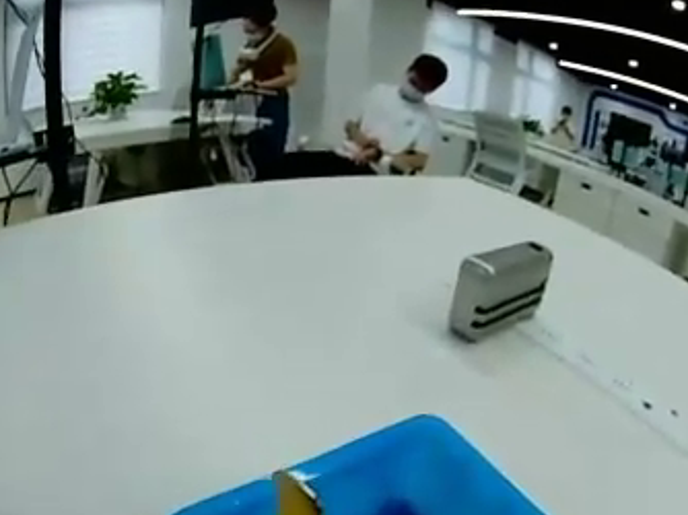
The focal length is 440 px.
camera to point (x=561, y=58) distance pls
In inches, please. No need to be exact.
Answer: 207 in
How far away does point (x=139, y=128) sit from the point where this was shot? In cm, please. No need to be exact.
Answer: 174 cm
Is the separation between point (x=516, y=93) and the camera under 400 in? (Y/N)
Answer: Y
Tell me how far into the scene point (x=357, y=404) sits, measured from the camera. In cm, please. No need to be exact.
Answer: 26 cm
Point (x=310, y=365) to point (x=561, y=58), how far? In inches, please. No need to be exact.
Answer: 261 in
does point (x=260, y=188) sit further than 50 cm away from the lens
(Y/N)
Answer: Y
